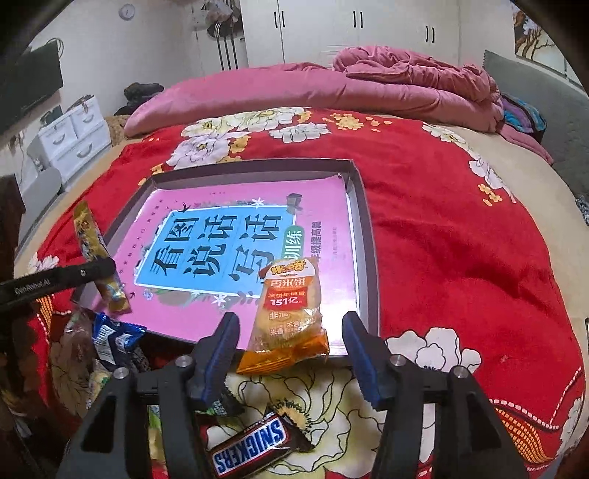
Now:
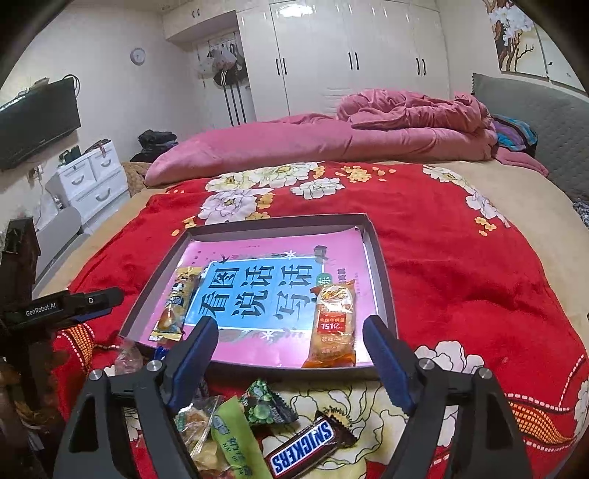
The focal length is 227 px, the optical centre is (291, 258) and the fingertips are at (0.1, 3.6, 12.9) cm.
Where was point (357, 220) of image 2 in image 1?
[342, 167]
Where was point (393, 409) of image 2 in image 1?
[365, 410]
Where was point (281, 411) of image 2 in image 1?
[225, 400]
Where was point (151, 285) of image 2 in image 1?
[107, 240]
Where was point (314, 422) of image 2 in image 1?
[264, 419]
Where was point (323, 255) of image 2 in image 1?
[296, 204]
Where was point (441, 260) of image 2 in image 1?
[440, 224]
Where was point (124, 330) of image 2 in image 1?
[76, 294]
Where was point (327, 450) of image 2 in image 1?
[279, 454]
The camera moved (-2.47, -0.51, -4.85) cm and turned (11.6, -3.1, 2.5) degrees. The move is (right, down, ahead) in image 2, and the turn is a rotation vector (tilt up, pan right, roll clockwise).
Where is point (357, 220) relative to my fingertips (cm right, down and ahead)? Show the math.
In image 1: (342, 167)
Lens distortion: small
With the camera's turn undone = (342, 167) rotated by (-11.6, 3.1, -2.5) degrees = (349, 214)
Disparity in x = 349 - 357 = -8 px, too small to triangulate
Depth by eye ~ 32.2 cm
Right of the camera ~ 9.7 cm
Down from the camera ~ -5.6 cm
Offset = (right, down, depth) - fingertips = (9.7, -5.6, 32.2) - (0.1, 3.6, 12.9) = (9.6, -9.2, 19.3) cm
If I closed now, would that point be between the fingertips? no
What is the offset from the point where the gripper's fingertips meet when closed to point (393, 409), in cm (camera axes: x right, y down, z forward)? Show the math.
In image 1: (365, 410)
Lens distortion: too large to triangulate
Depth by eye ~ 14.2 cm
Right of the camera ~ 8.4 cm
Down from the camera ~ 12.5 cm
Offset = (right, down, depth) - fingertips = (8.4, 12.5, 14.2) - (0.1, 3.6, 12.9) = (8.3, 8.9, 1.3) cm
If I closed now, would that point be between the fingertips? no
